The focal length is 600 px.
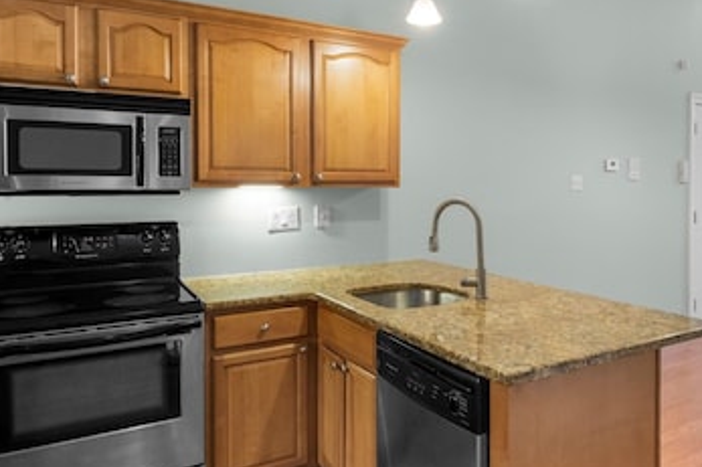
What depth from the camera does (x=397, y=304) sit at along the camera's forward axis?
9.29ft

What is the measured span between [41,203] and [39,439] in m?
0.97

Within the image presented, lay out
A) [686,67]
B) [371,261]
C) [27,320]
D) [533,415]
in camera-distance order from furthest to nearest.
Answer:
[686,67] > [371,261] > [27,320] > [533,415]

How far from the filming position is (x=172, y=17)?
2562 millimetres

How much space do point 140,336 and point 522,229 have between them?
8.23 ft

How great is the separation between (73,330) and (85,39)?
3.64ft

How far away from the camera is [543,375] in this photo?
5.07 ft

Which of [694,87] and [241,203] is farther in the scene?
[694,87]

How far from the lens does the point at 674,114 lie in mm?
4553

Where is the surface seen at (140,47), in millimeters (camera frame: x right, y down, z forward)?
(-844, -773, 2532)

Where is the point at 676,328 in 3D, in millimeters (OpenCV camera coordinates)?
(1043, 304, 1824)

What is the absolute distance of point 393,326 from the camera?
2.04 meters

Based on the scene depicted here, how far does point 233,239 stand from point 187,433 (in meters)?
0.96

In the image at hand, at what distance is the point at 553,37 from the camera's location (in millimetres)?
3914

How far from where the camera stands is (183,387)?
8.11 ft

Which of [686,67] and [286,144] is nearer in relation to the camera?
[286,144]

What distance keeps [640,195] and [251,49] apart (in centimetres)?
329

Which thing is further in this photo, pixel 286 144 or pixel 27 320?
pixel 286 144

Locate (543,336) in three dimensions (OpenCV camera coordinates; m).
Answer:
(0.60, 0.32, 1.83)

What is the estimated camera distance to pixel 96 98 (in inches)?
96.3

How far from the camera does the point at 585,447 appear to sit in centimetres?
172

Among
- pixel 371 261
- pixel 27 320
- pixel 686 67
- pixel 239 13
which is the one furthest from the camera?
pixel 686 67

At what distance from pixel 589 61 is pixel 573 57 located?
18 centimetres
